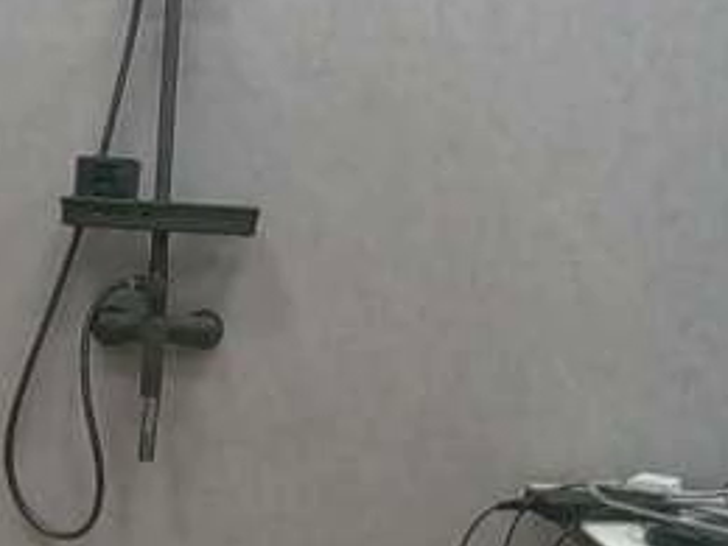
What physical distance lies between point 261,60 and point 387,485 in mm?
624

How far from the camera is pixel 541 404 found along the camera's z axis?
150.0 centimetres

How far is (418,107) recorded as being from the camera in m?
1.45

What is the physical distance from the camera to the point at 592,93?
4.889 feet

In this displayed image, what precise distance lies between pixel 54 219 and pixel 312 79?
0.41 metres

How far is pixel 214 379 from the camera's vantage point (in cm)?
142.3

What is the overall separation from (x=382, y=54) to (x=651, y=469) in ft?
2.30

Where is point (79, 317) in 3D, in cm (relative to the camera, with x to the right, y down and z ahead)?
(-39.9, 6.2, 138.8)

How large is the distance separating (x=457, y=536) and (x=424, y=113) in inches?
23.67

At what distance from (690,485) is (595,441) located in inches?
6.01

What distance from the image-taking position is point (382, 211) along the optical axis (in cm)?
144.9

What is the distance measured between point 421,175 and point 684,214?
37.4 centimetres

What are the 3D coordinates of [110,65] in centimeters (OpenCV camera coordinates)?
(-34.9, -28.7, 137.6)

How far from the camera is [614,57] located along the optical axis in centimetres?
149.3

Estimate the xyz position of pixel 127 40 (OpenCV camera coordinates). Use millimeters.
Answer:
(-323, -318, 1366)

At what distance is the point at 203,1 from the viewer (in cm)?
139.2

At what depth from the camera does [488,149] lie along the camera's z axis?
4.821 ft

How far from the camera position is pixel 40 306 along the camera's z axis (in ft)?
4.52
